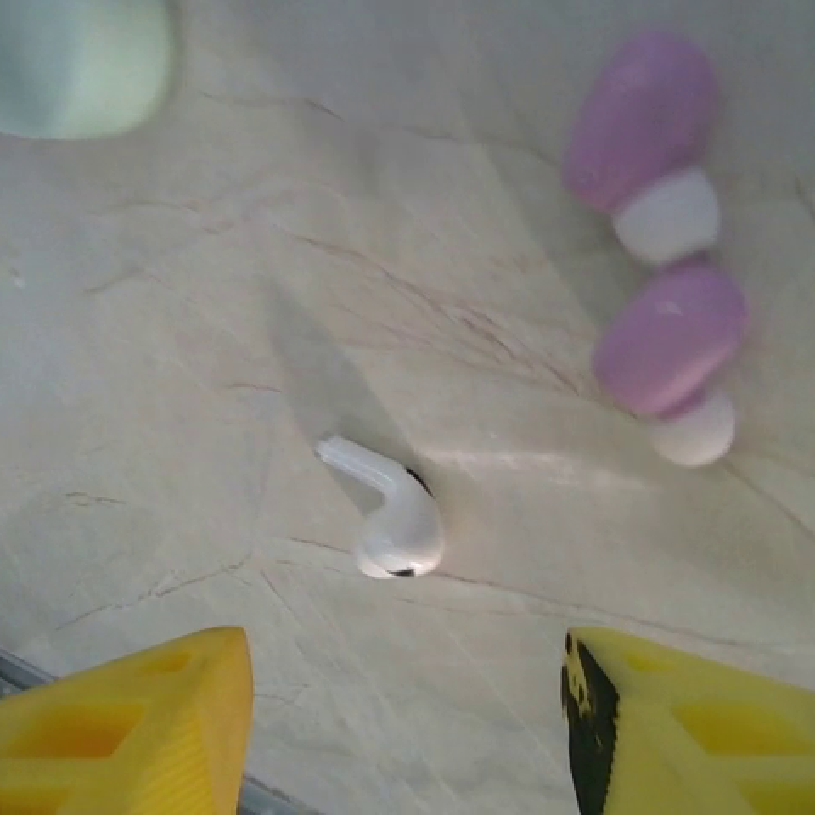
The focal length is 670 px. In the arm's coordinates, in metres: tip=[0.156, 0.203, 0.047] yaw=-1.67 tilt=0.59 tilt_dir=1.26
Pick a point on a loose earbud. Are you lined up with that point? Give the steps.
Loose earbud: at (394, 527)
Where the gripper would land: (517, 542)
Gap right in the picture ~ -0.020 m
Gap up in the picture ~ 0.002 m
Picture right, in the arm's axes = (cos(yaw), sin(yaw)) = (cos(-1.67), sin(-1.67)) = (-0.099, -0.995)
Picture up, in the arm's axes = (-sin(yaw), cos(yaw)) = (0.995, -0.099)
Move = gap right * picture right + gap up * picture up = -0.020 * (-0.099, -0.995) + 0.002 * (0.995, -0.099) = (0.004, 0.020) m
Goal = tip + move = (0.156, 0.203) + (0.004, 0.020) = (0.160, 0.223) m
Length of the move = sqrt(0.004**2 + 0.020**2) = 0.02040 m
Lined up (within 0.02 m)? 0.02040 >= 0.02, so no
